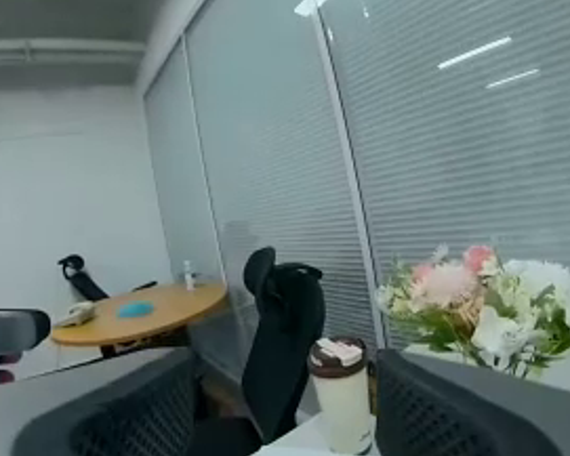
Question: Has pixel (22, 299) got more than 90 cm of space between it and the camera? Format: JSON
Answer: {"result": true}

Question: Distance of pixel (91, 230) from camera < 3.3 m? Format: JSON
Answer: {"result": true}

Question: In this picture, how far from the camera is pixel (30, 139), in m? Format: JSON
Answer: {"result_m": 2.264}

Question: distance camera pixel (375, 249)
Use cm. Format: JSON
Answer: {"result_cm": 101.3}

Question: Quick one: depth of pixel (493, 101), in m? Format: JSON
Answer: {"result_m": 0.644}

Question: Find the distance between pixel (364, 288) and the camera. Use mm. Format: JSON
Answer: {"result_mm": 1079}

